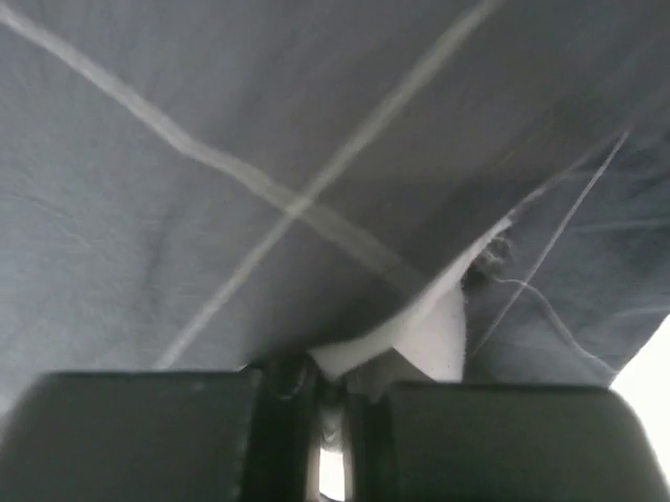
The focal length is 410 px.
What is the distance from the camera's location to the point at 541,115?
9.0 centimetres

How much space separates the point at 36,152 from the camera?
0.360 feet

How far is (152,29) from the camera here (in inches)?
3.64

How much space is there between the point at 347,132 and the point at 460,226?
0.118 feet

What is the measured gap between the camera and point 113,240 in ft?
0.38

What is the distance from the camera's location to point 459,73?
8.6 centimetres

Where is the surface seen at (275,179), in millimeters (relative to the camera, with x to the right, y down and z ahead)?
(-16, -19, 101)

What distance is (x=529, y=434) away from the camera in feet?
0.10

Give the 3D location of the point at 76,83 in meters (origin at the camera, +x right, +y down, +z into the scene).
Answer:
(-0.067, -0.043, 0.102)

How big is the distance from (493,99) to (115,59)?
0.09 m

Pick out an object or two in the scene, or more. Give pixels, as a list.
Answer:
- white pillow (434, 329)

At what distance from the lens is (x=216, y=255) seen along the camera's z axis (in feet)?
0.36

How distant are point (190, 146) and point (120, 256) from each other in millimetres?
40

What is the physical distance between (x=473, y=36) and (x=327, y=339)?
7.5cm

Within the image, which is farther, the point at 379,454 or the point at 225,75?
the point at 225,75

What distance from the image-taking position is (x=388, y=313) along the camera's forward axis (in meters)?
0.11

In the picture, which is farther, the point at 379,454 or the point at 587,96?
the point at 587,96
